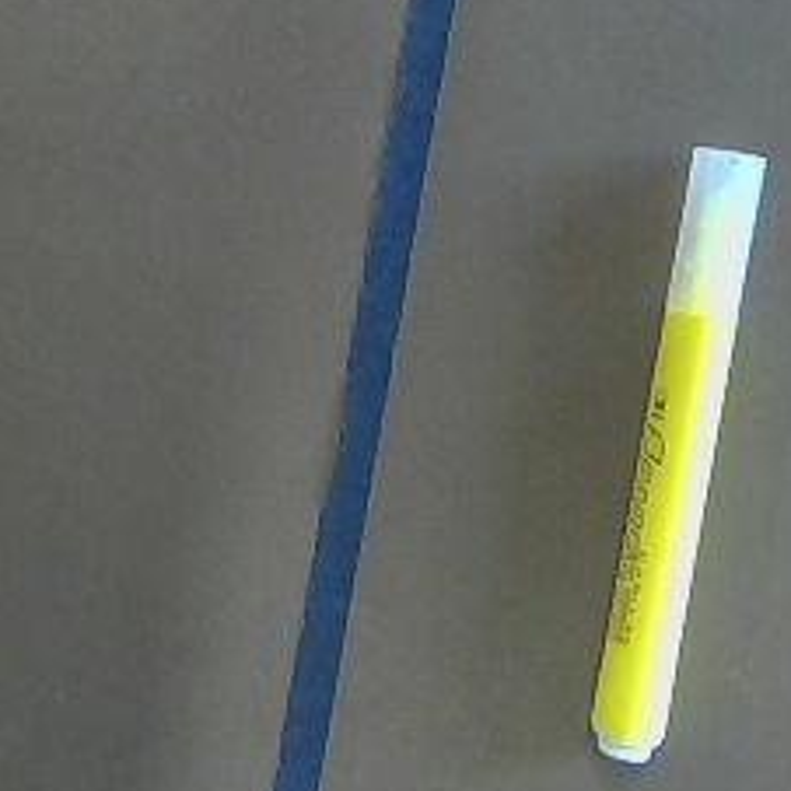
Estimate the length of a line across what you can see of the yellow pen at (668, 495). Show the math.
Physical span ~ 13.2 cm
Endpoints: (621, 757), (731, 150)
Apparent span = sqrt((731 - 621)**2 + (757 - 150)**2) = 617 px
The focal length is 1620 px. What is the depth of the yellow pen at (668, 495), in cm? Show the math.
Depth = focal length * physical span / apparent span = 1620 * 13.2 / 617 = 34.7 cm
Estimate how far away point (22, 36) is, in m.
0.364
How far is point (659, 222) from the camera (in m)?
0.358
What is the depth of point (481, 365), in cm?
35.9
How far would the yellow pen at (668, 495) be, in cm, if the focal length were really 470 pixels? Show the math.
Depth = focal length * physical span / apparent span = 470 * 13.2 / 617 = 10.1 cm
